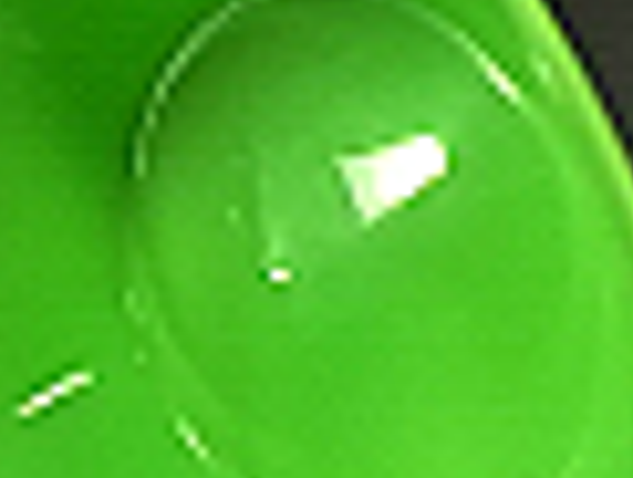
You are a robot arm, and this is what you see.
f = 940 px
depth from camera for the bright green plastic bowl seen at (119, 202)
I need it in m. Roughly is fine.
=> 0.20 metres
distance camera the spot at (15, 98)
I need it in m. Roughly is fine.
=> 0.19 metres
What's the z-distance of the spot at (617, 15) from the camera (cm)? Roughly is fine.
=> 44 centimetres
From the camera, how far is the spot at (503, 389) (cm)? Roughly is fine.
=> 16 centimetres
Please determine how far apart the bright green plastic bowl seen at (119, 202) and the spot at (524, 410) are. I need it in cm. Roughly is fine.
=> 9 centimetres
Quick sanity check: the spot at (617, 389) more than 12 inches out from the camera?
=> No
